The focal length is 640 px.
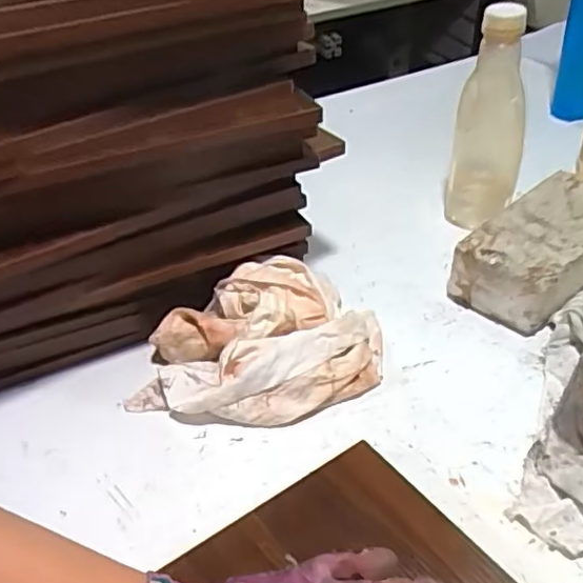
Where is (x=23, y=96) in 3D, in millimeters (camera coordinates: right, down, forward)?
(-163, -116, 417)

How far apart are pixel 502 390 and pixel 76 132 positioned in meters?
0.399

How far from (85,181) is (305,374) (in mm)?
223

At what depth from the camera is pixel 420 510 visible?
0.441 m

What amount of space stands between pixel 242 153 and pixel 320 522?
28.5 cm

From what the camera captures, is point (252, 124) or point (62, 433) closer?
point (252, 124)

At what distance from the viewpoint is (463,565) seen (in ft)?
1.327

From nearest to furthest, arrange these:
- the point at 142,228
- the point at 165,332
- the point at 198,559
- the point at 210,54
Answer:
the point at 198,559 < the point at 210,54 < the point at 142,228 < the point at 165,332

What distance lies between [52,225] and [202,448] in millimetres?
209

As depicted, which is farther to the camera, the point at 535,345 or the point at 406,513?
the point at 535,345

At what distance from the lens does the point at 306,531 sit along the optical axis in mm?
431

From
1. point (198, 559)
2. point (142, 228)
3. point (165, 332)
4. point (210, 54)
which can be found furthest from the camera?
point (165, 332)

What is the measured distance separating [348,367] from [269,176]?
0.578ft

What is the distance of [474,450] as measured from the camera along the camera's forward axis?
51.3 cm

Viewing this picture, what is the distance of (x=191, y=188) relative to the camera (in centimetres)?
52.3

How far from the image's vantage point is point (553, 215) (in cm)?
65.6

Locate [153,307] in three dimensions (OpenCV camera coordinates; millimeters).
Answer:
(-132, 19, 623)

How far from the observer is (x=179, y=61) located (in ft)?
1.507

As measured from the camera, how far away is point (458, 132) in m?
0.733

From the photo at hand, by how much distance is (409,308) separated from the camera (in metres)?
0.665

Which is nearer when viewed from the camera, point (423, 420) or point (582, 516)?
point (582, 516)

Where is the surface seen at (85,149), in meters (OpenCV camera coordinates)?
(-0.139, -0.093, 0.457)

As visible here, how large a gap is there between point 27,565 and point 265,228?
364 millimetres
